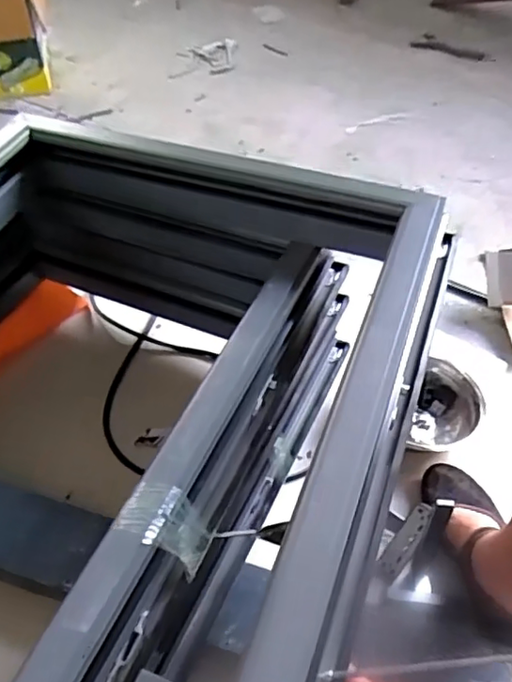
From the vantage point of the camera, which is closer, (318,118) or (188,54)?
(318,118)

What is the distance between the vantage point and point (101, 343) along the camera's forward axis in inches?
38.57

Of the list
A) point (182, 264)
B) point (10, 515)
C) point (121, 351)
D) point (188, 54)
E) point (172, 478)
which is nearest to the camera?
point (172, 478)

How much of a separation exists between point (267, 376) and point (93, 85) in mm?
1378

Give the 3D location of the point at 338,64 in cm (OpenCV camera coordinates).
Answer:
(24.0, -78.7, 181.8)

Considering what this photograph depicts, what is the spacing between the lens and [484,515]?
2.372ft

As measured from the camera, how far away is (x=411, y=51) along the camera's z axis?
6.131ft

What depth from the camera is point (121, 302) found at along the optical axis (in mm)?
979

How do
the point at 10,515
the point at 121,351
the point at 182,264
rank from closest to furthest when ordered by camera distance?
the point at 10,515
the point at 182,264
the point at 121,351

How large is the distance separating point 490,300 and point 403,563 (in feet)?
1.885

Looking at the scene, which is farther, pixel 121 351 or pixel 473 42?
pixel 473 42

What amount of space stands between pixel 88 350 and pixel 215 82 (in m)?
1.077

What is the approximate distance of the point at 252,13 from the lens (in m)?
2.072

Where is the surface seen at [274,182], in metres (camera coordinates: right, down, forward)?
(0.021, -0.173, 0.687)

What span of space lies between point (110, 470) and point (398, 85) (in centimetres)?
138.7

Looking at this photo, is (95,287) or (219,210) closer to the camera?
(219,210)

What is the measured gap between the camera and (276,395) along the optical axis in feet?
2.107

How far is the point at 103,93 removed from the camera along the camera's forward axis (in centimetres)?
169.6

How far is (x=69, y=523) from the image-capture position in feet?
2.269

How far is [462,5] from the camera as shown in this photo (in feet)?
6.738

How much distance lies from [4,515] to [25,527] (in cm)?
3.5

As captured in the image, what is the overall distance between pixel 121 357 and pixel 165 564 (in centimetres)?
53.3

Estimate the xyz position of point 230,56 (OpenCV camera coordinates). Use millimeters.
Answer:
(-74, -811, 1827)
